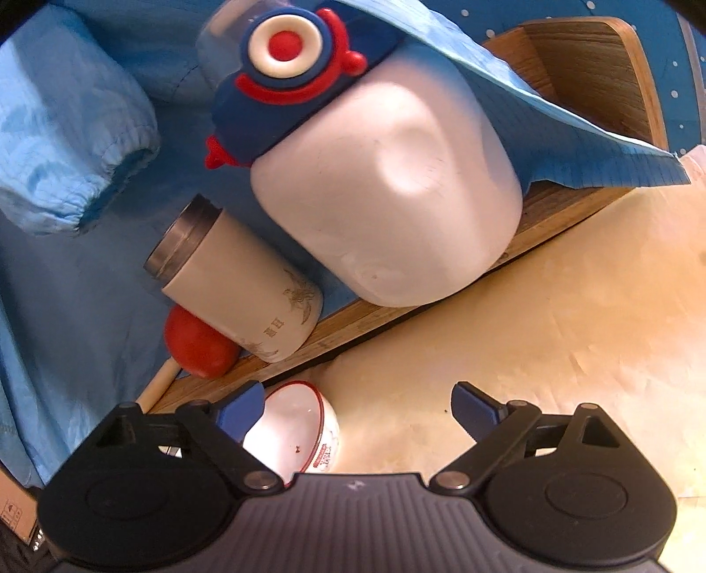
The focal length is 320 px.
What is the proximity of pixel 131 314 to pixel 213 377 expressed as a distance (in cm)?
15.0

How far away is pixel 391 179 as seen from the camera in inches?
3.99

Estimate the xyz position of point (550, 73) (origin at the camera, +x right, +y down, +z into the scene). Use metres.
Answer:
(0.137, -0.162, 0.155)

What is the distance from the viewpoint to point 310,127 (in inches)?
3.75

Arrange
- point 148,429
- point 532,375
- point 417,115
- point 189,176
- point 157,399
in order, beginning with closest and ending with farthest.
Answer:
point 148,429, point 417,115, point 532,375, point 189,176, point 157,399

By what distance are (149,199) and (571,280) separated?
25.6cm

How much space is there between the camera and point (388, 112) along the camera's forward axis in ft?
0.296

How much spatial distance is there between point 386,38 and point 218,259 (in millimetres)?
135

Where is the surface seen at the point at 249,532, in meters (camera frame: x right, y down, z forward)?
(-0.017, 0.036, 0.040)

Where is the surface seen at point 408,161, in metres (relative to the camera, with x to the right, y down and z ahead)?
(0.017, -0.047, 0.099)

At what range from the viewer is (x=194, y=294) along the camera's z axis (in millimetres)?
170

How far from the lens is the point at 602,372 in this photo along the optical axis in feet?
0.414

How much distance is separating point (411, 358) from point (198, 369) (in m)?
0.167

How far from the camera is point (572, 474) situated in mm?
49

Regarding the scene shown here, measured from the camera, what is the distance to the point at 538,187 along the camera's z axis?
14.4 centimetres

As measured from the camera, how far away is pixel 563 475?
0.161 feet

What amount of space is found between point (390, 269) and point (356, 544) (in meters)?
0.108

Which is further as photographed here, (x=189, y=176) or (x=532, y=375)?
(x=189, y=176)

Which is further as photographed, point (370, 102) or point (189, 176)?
point (189, 176)

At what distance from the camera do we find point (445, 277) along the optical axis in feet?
0.441

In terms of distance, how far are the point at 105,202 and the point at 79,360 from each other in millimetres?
346

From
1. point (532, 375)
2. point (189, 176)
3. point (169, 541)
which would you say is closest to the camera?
point (169, 541)

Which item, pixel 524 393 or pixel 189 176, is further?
pixel 189 176
